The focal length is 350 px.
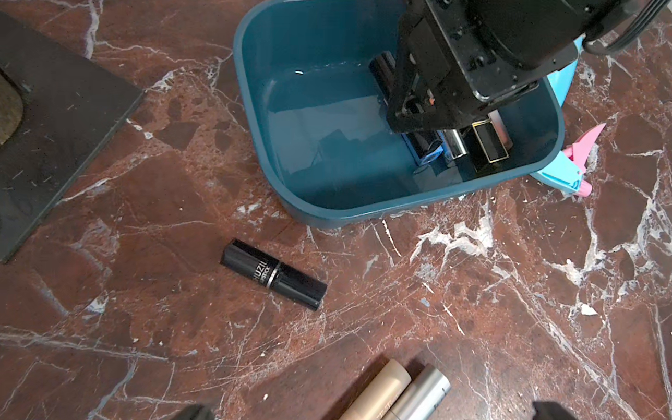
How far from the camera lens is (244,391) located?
0.241 meters

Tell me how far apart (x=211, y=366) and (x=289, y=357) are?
5.2 cm

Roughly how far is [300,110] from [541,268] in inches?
9.98

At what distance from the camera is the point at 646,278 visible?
315mm

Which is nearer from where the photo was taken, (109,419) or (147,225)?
(109,419)

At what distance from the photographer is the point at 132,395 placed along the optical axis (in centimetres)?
23.2

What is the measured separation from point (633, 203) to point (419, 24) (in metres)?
0.336

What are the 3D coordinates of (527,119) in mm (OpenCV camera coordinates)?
(174, -77, 304)

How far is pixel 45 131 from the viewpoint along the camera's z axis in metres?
0.274

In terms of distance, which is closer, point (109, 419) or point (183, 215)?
point (109, 419)

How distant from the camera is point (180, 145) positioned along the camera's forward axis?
11.38 inches

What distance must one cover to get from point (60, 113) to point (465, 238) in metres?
0.327

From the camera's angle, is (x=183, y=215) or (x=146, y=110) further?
(x=146, y=110)

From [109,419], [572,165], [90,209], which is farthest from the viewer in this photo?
[572,165]

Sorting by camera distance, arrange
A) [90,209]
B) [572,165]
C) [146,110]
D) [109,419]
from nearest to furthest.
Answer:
1. [109,419]
2. [90,209]
3. [146,110]
4. [572,165]

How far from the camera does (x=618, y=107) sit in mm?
381

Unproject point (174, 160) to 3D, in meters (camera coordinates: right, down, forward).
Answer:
(-0.122, -0.035, 0.285)

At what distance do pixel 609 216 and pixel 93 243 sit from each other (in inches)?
17.75

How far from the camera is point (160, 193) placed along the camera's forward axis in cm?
27.5

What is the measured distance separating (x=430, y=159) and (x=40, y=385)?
0.308 meters

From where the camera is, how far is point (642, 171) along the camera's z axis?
1.170ft

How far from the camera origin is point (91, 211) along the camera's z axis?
26.4 cm

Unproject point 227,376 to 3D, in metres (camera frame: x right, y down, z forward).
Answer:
(-0.072, 0.106, 0.243)
